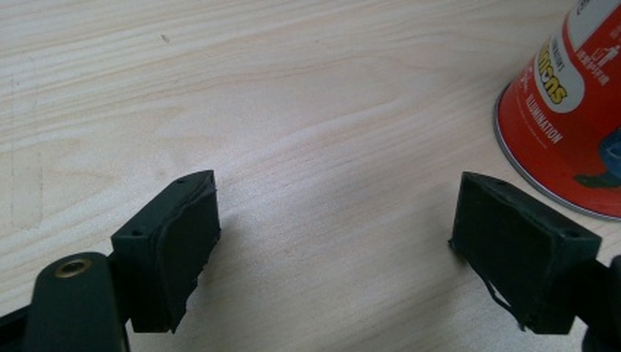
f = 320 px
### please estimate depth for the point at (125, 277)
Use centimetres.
Roughly 6.0 centimetres from the viewpoint.

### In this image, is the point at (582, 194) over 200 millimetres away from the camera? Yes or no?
no

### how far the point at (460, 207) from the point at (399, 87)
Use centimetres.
Looks like 6.6 centimetres.

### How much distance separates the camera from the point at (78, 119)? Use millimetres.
Roughly 125 millimetres from the viewpoint.

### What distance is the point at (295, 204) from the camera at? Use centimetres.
The point at (295, 204) sits about 10.9 centimetres away.

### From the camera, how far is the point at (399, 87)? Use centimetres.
It's roughly 13.4 centimetres from the lens.

